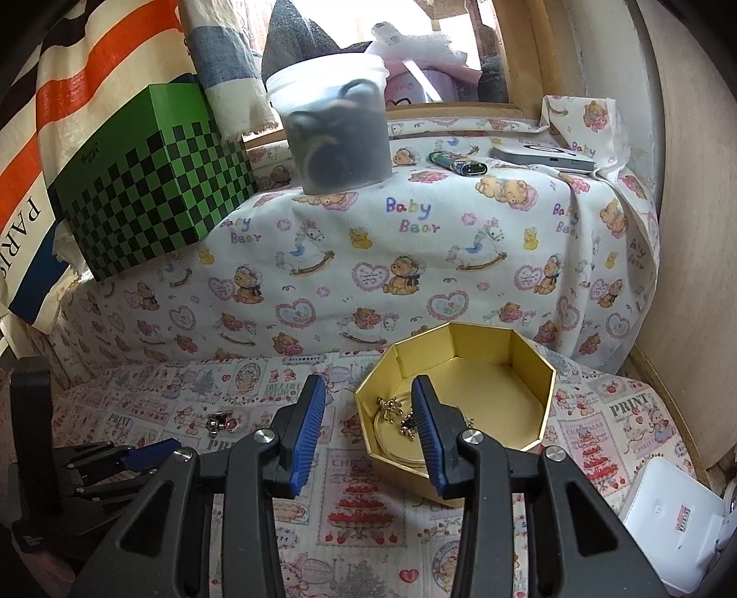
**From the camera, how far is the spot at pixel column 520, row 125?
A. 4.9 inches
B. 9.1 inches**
B

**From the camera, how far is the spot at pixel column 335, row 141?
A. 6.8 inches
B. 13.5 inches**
A

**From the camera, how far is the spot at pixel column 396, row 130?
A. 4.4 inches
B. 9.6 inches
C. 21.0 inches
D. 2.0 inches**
B

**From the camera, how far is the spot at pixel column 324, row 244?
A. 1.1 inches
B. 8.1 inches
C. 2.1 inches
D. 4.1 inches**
B

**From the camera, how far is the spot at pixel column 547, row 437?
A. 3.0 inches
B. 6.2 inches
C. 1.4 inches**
B

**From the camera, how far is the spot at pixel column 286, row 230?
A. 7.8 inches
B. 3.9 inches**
A

